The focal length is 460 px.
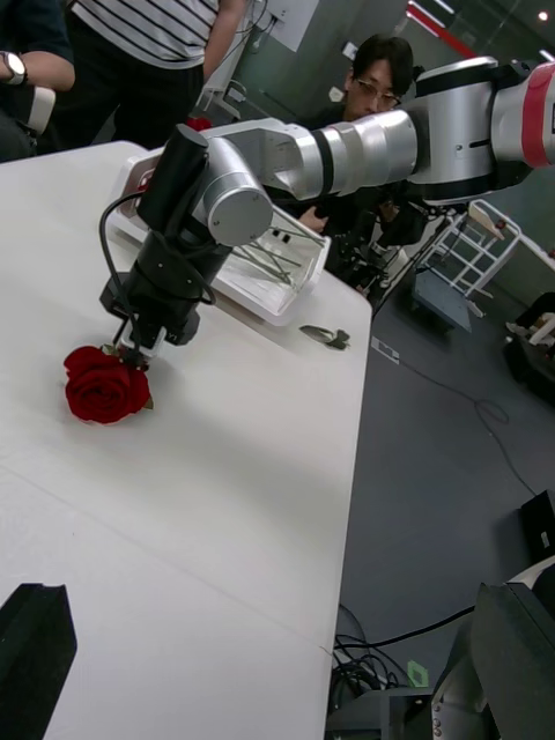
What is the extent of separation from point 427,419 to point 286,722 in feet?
7.49

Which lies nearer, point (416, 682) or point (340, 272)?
point (340, 272)

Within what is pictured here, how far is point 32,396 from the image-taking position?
1.552 feet

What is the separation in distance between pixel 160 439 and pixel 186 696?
0.821 feet

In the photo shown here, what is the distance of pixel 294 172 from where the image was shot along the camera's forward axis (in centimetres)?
48.7

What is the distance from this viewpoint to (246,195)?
0.42 metres

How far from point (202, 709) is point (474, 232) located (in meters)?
4.63

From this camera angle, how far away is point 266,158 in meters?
0.49

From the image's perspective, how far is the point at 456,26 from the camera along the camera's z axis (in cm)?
453.7

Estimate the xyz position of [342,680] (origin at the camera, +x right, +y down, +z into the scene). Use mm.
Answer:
(167, 768, 1108)

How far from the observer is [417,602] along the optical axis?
1571 millimetres

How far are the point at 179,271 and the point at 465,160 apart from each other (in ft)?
1.06

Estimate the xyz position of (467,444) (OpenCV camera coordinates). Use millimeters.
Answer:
(1081, 419, 2535)

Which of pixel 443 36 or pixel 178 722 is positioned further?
pixel 443 36

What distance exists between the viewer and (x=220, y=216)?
1.396 feet

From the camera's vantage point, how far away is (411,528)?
1815mm

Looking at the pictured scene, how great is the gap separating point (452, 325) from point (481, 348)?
57.9cm

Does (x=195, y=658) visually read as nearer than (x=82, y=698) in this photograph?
No

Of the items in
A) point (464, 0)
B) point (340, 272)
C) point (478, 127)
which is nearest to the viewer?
point (478, 127)

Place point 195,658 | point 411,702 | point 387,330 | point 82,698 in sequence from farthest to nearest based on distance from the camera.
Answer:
1. point 387,330
2. point 411,702
3. point 195,658
4. point 82,698

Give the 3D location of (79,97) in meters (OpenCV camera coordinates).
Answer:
(-0.675, -0.941, 1.546)

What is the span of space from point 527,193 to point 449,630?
456.1cm

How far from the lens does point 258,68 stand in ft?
16.22
